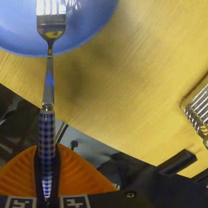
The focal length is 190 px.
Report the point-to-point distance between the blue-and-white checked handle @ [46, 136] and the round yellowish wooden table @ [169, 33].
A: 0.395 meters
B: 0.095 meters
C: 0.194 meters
C
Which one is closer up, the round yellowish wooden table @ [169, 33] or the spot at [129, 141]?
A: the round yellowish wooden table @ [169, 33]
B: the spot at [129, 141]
A
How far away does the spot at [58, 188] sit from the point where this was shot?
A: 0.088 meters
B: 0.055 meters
A
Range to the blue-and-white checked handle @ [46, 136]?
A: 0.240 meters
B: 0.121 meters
B
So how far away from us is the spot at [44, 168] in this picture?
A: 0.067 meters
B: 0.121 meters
B
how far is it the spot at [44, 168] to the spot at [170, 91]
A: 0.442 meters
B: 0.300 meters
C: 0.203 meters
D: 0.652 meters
C
